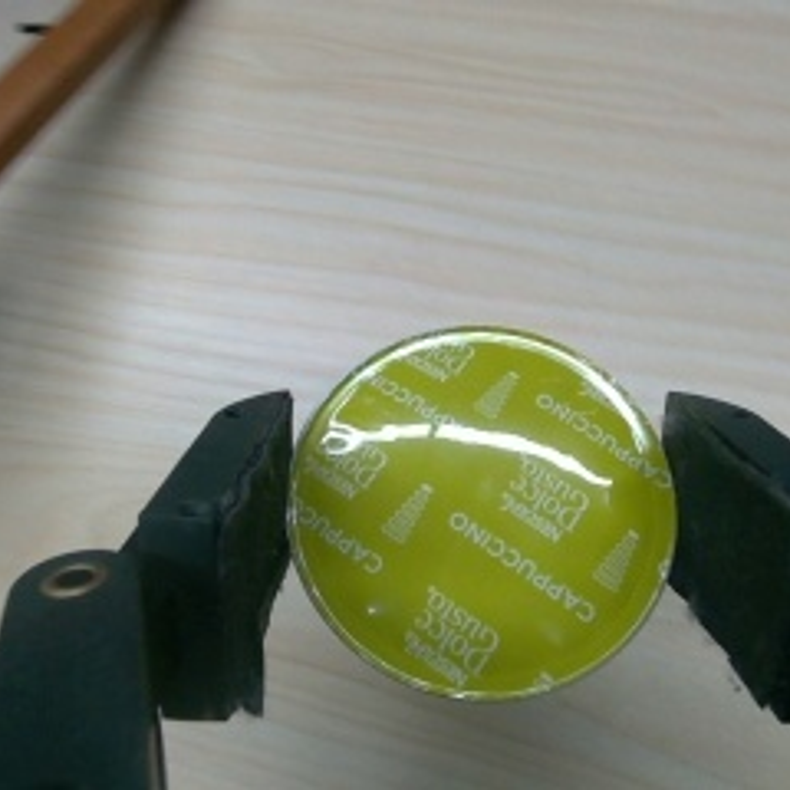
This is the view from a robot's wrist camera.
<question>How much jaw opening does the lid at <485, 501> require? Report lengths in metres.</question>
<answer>about 0.05 metres</answer>
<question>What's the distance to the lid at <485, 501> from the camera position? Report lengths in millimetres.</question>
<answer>about 86 millimetres</answer>
